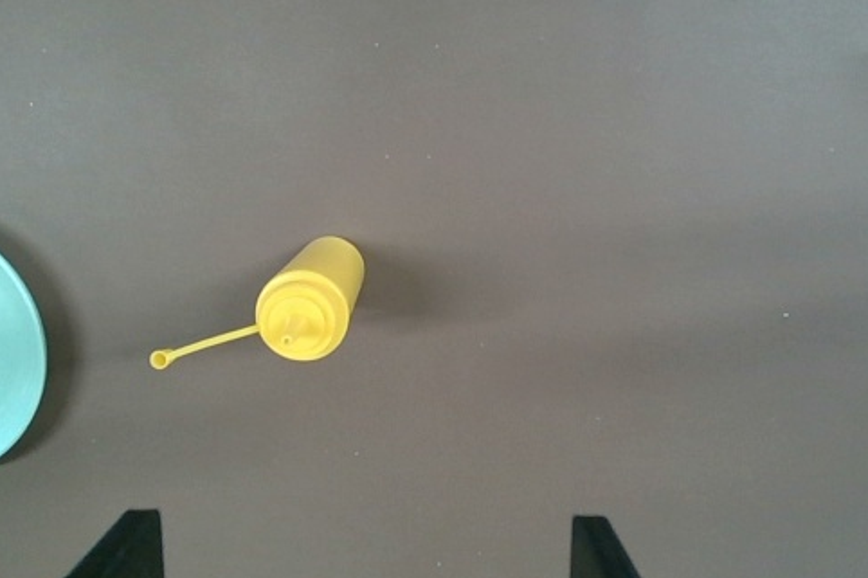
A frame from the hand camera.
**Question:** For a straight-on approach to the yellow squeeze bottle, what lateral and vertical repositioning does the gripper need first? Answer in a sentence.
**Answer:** Shift 1.7 inches to the left and 0.9 inches up.

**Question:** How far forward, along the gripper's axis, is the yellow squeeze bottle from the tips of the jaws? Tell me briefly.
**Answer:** 7.2 inches forward.

